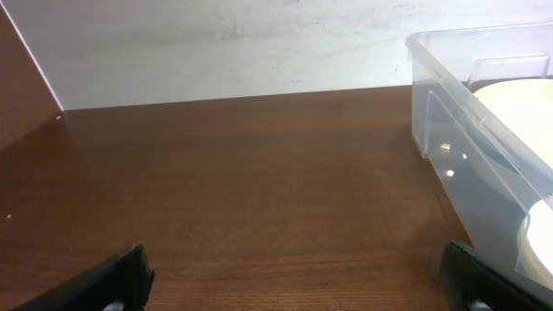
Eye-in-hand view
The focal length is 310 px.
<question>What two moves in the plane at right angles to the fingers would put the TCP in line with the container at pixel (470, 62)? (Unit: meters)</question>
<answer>To point right at the container, I need to shift 0.226 m right and 0.001 m up.</answer>
